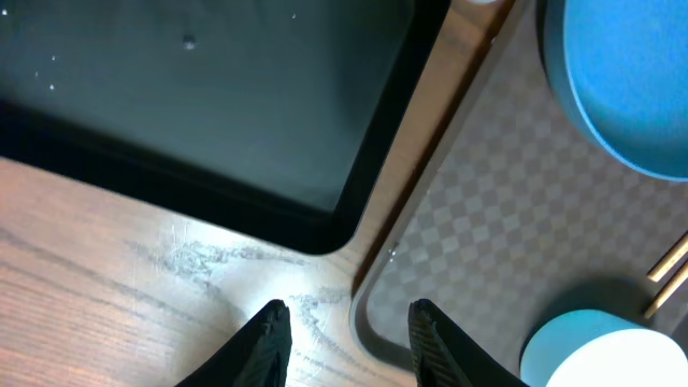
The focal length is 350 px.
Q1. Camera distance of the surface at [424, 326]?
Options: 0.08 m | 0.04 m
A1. 0.08 m

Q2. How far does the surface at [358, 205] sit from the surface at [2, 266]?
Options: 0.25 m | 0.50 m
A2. 0.25 m

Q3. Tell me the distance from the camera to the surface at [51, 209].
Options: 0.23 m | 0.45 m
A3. 0.23 m

